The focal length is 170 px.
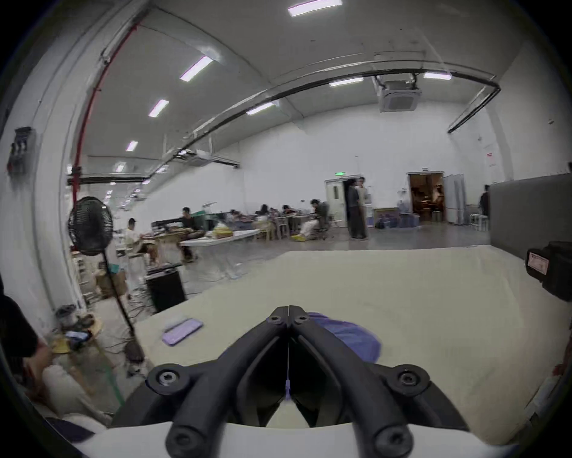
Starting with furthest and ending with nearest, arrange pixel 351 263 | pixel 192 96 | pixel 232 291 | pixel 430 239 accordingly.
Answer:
pixel 192 96 → pixel 430 239 → pixel 351 263 → pixel 232 291

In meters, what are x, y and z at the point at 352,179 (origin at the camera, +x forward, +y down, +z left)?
(6.604, -2.045, -2.754)

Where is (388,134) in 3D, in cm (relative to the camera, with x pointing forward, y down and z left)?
(561.0, -391.1, -421.7)

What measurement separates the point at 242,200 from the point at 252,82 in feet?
19.925

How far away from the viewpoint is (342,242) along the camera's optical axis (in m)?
4.298

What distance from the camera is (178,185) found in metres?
9.858

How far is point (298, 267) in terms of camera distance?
1.187 metres

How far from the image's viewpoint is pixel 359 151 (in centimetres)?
629.8

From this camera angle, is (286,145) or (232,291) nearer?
(232,291)

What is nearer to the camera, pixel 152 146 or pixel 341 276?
pixel 341 276

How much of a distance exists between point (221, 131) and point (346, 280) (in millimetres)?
9121

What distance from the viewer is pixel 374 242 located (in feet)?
13.066

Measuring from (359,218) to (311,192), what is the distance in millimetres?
3410

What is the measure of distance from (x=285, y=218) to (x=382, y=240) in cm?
310.3

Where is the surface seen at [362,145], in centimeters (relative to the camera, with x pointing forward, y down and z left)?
(621.1, -346.7, -317.9)

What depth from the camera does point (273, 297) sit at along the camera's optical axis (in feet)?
2.519

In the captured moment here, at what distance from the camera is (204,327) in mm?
535

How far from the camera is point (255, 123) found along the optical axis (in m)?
7.316

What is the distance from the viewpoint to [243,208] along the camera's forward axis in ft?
30.381

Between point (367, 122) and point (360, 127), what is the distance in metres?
0.367

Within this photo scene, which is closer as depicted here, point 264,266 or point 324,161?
point 264,266

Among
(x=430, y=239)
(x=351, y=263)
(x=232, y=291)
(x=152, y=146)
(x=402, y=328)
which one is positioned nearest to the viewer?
(x=402, y=328)

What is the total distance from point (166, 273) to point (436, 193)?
8654 mm
